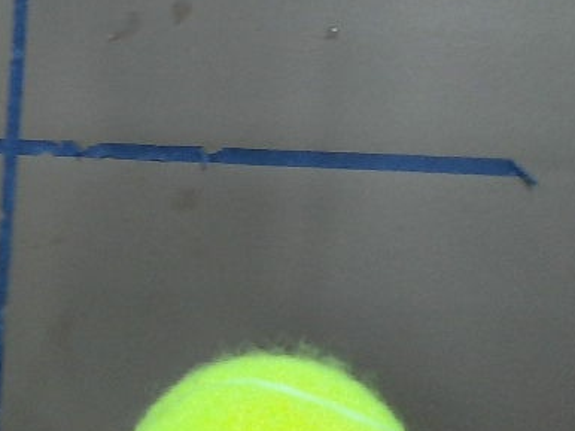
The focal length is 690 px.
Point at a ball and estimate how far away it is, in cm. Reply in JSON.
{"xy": [252, 418], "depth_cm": 14.0}
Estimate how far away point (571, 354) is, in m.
0.376
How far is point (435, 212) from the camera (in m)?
0.398
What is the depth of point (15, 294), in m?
0.437
